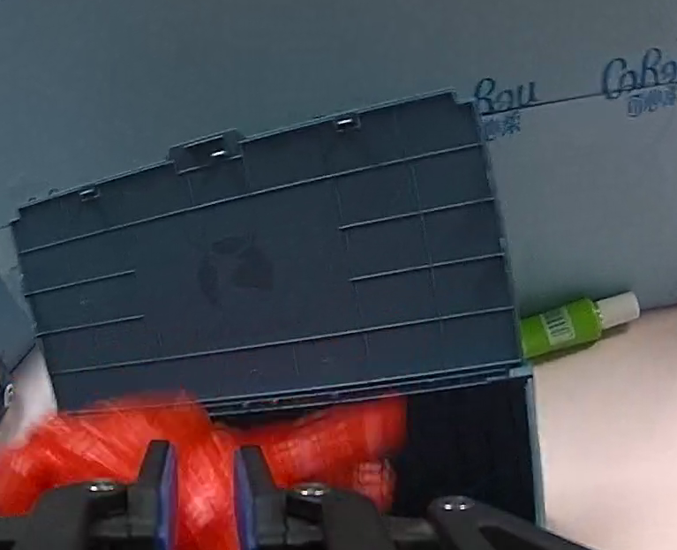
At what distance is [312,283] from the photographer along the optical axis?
0.247 meters

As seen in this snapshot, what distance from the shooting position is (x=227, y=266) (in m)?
0.253

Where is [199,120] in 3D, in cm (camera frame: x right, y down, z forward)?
(-7.2, -8.3, 33.8)

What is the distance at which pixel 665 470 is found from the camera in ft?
0.913

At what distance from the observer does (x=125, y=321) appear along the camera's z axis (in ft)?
0.878

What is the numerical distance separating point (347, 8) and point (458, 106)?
103 mm

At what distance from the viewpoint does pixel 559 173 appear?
0.325 metres

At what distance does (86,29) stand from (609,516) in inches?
14.01

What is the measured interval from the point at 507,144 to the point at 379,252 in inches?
4.83

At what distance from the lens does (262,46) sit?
0.310 meters

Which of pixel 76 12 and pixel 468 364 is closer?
pixel 468 364

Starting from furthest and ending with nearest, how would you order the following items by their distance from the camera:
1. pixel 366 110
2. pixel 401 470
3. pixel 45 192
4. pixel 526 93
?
1. pixel 45 192
2. pixel 526 93
3. pixel 401 470
4. pixel 366 110

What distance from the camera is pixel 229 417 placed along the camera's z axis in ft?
0.865

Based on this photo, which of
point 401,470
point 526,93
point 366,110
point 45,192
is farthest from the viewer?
point 45,192

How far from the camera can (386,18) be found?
11.59 inches

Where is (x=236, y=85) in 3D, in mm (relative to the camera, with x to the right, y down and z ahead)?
(-49, -97, 323)

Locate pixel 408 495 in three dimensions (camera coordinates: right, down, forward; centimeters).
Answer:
(3.3, 9.4, 27.2)

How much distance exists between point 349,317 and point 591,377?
0.172m

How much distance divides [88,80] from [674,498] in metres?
0.368

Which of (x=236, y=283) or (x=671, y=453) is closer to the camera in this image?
(x=236, y=283)

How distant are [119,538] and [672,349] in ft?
1.103

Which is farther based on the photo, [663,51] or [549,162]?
[549,162]

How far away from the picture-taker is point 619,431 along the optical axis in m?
0.306
